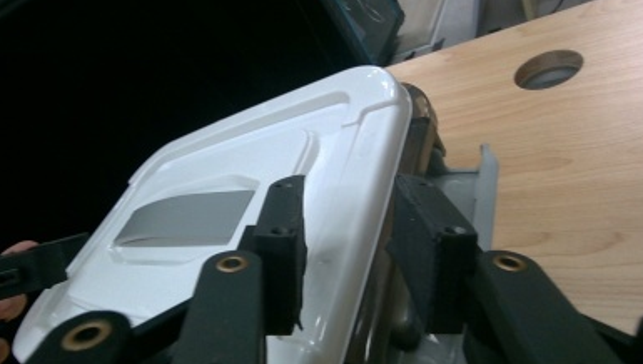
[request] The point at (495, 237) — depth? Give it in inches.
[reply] About 9.1 inches.
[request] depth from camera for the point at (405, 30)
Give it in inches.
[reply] About 77.9 inches.
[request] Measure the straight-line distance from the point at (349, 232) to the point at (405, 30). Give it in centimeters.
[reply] About 209.1 centimeters.
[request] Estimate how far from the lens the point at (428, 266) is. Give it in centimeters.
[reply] About 7.9 centimeters.
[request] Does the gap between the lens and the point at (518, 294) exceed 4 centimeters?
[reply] Yes.
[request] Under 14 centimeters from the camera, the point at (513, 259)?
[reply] Yes.
